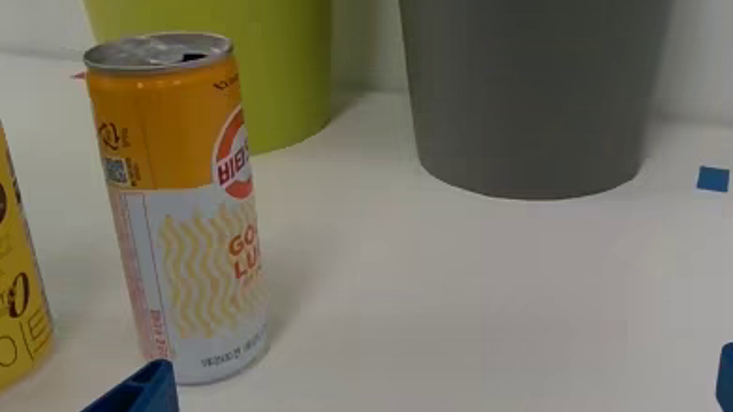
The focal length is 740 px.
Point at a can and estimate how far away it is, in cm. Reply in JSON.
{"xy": [170, 130], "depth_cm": 25.4}
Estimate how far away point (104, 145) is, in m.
0.259
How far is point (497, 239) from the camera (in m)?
0.412
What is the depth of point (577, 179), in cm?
45.5
